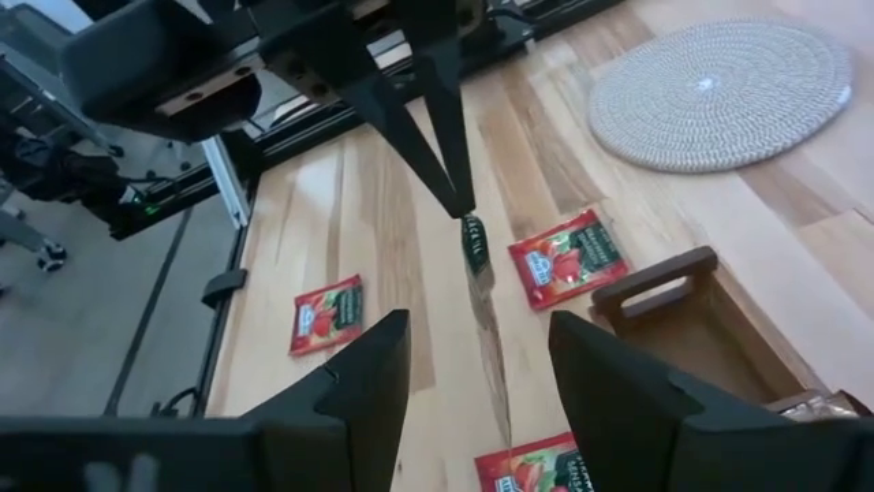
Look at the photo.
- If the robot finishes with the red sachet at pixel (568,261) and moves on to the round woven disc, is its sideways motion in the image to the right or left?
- Right
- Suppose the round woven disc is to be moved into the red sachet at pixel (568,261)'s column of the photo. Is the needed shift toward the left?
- Yes
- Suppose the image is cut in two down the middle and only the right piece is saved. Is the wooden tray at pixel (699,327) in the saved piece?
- Yes
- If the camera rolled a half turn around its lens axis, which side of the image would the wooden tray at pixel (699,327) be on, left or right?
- Left
